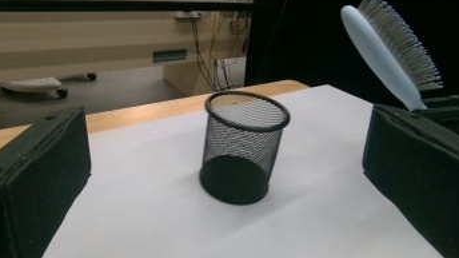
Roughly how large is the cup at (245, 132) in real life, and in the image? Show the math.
Real span ≈ 12.5 cm
Edges: (239, 203), (249, 92)
Span in the image = √((249 - 239)² + (203 - 92)²) = 111 px
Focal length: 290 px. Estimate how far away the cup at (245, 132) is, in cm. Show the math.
Distance = focal length × real span / span in the image = 290 × 12.5 / 111 = 32.7 cm
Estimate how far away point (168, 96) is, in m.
2.041
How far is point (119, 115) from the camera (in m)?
0.507
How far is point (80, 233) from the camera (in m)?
0.263
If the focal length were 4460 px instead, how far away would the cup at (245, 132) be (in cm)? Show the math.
Distance = focal length × real span / span in the image = 4460 × 12.5 / 111 = 502.3 cm
